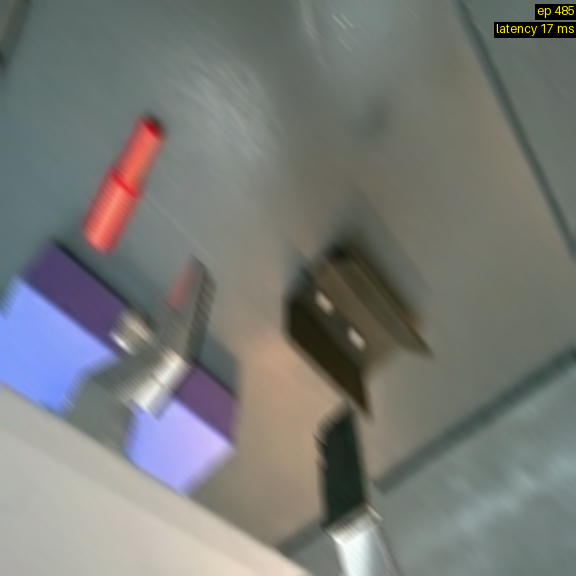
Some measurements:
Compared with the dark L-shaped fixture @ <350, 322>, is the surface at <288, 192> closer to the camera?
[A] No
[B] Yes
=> [B] Yes
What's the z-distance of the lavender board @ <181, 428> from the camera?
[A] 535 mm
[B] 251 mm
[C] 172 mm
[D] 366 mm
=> [D] 366 mm
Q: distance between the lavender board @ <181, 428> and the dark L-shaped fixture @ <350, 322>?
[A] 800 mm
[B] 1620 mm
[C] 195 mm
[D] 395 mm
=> [C] 195 mm
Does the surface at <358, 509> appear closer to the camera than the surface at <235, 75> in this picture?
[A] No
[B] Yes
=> [B] Yes
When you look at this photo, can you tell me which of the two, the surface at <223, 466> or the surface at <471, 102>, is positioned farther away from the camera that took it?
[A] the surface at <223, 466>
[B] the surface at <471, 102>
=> [A] the surface at <223, 466>
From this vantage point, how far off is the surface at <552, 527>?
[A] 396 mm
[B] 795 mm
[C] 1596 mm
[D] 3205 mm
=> [A] 396 mm
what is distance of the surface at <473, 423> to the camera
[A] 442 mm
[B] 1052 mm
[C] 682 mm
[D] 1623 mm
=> [A] 442 mm
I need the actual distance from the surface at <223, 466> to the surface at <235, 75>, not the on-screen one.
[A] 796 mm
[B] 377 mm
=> [B] 377 mm
